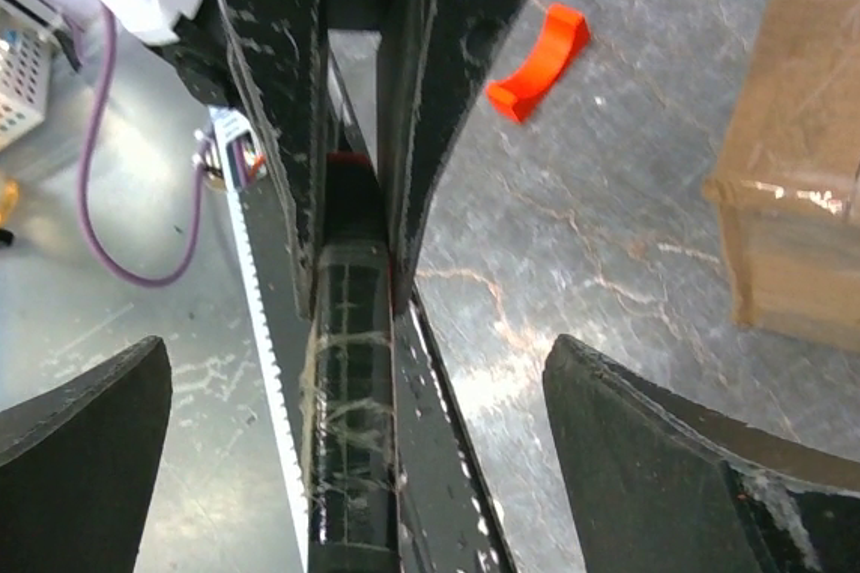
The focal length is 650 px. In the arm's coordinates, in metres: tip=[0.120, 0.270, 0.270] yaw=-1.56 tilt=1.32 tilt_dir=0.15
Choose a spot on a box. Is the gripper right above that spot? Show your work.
Box: at (857, 181)
Going straight down, the gripper lands at: (358, 347)
Gap right in the image ≈ 0.121 m
Gap up in the image ≈ 0.059 m
Image right, in the arm's axes = (cos(yaw), sin(yaw)) = (cos(-1.56), sin(-1.56)) = (0.011, -1.000)
Image up, in the arm's axes = (-sin(yaw), cos(yaw)) = (1.000, 0.011)
Move = gap right * image right + gap up * image up = 0.121 * (0.011, -1.000) + 0.059 * (1.000, 0.011) = (0.060, -0.120) m
New position = tip + move = (0.120, 0.270) + (0.060, -0.120) = (0.180, 0.150) m
Length of the move = sqrt(0.060^2 + (-0.120)^2) = 0.134 m
Lined up (within 0.02 m)? 0.134 >= 0.02, so no
